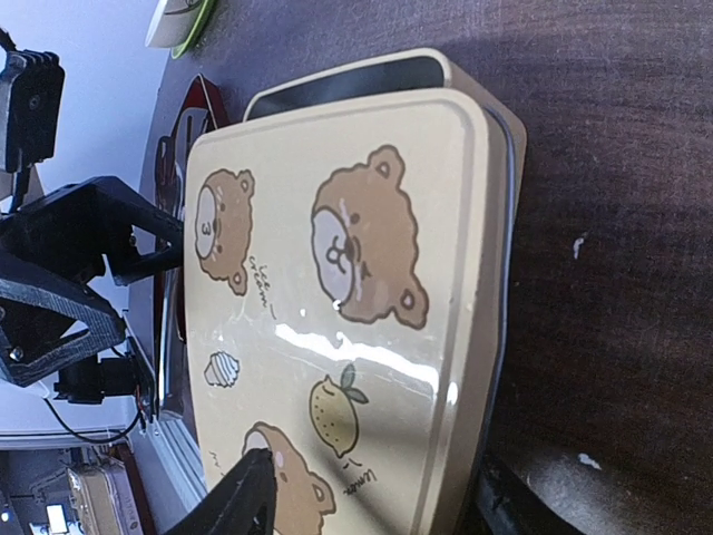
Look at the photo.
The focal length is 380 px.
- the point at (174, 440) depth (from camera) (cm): 39
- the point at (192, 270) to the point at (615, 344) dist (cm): 15
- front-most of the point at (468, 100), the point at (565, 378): point at (468, 100)
